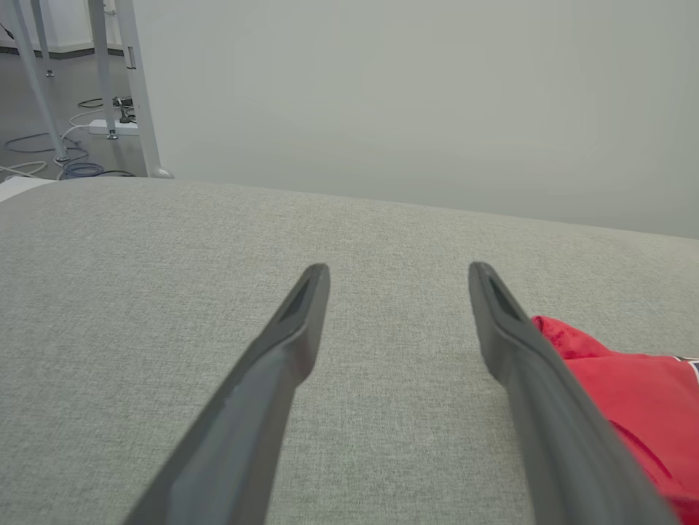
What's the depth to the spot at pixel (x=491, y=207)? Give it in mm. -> 699
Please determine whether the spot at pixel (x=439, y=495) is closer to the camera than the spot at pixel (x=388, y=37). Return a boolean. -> true
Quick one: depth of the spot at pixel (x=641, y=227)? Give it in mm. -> 686
